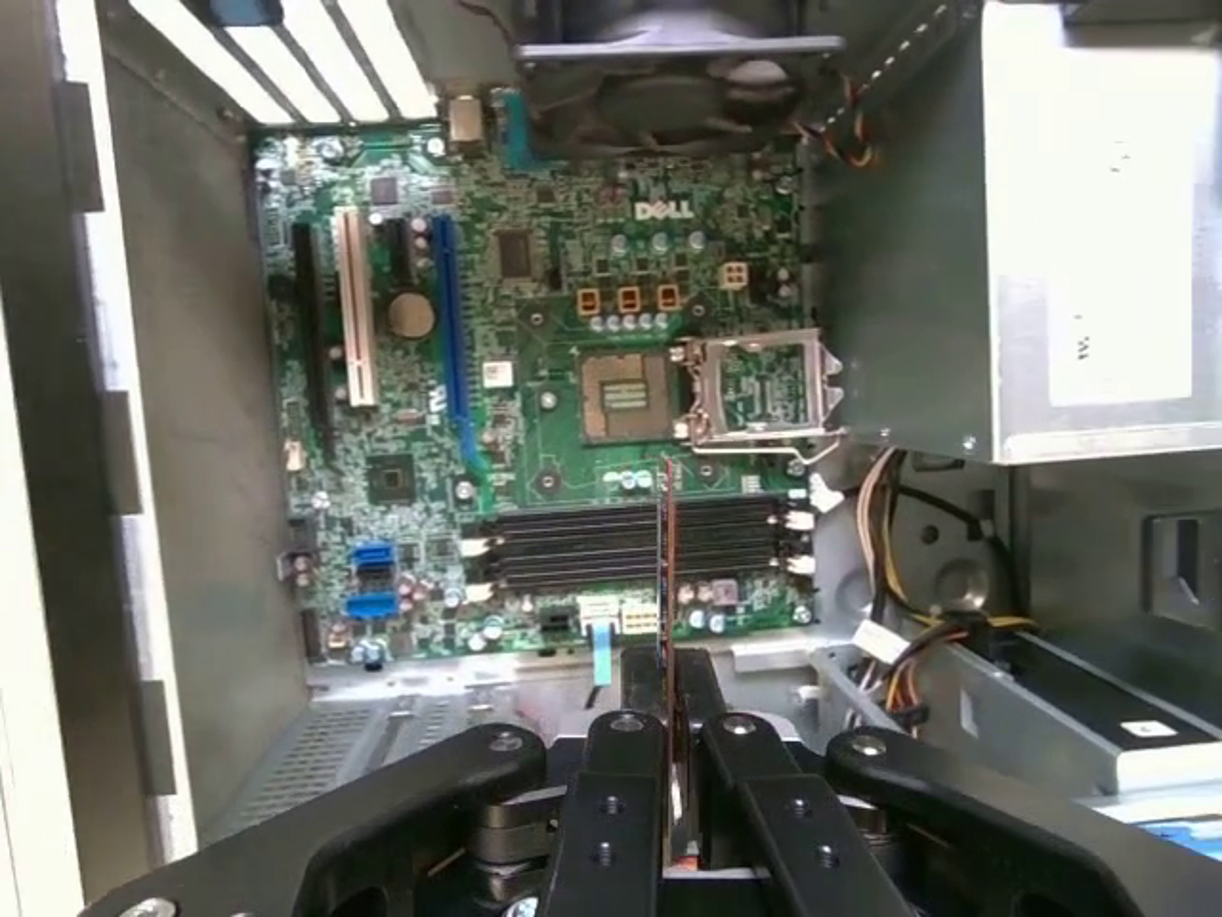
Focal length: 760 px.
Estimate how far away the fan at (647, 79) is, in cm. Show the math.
True size ~ 8.7 cm
Edges: (524, 79), (812, 79)
Size in the image = 812 - 524 = 288 px
Distance = focal length * true size / size in the image = 760 * 8.7 / 288 = 23.0 cm
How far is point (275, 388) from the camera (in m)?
0.343
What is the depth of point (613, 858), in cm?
7.8
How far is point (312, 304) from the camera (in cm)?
33.4
